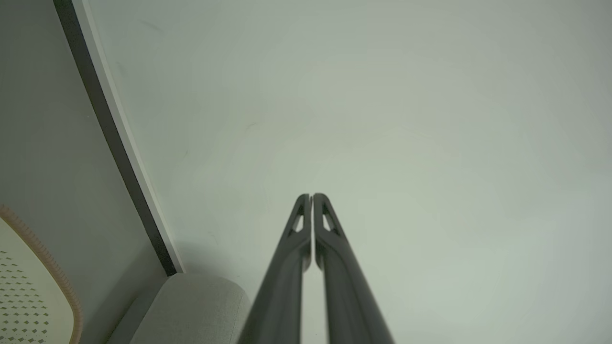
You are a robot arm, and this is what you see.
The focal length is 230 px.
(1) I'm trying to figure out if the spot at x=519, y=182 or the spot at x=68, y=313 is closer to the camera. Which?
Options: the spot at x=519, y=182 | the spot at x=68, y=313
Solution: the spot at x=68, y=313
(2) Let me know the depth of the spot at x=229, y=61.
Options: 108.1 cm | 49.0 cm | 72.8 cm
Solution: 49.0 cm
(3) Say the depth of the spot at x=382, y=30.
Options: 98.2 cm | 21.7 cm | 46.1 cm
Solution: 46.1 cm
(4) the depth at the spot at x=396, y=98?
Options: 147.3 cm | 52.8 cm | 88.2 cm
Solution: 52.8 cm
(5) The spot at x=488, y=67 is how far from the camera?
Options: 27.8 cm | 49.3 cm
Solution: 49.3 cm
